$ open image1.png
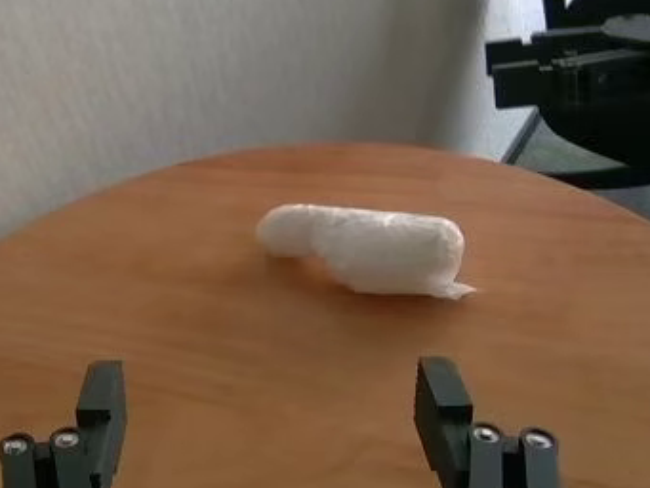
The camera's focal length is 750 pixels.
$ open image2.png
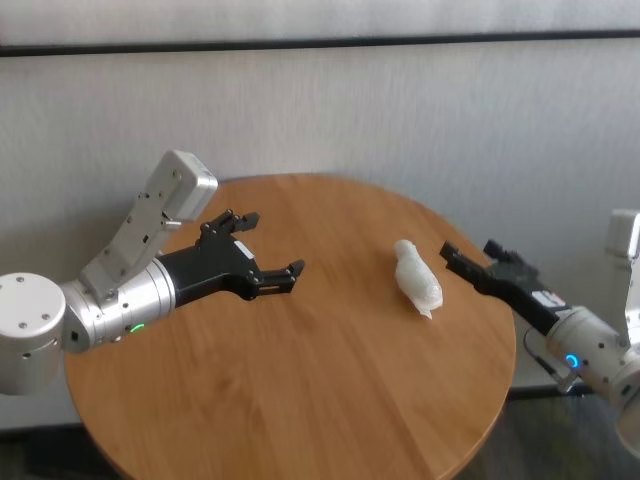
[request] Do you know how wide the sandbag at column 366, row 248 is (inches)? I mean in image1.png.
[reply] My estimate is 1.9 inches.
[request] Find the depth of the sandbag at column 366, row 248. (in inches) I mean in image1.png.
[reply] It's 16.5 inches away.
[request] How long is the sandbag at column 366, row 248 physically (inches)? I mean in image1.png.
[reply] That's around 4.9 inches.
